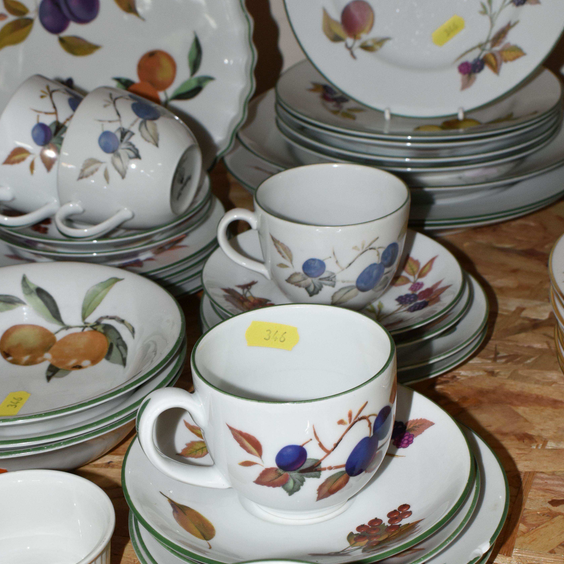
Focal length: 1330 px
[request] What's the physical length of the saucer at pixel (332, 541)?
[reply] About 15.8 cm
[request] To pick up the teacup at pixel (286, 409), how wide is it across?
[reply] About 10.1 cm
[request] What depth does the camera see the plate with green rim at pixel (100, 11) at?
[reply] About 93.5 cm
